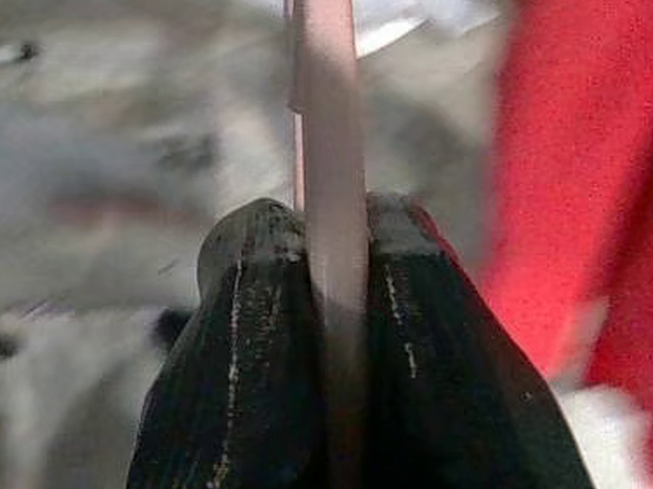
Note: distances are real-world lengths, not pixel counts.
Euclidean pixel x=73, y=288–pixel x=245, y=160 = 59.7 centimeters
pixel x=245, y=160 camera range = 93.2 centimeters
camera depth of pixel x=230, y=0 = 105.9 centimeters
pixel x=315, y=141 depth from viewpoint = 7.8 centimeters
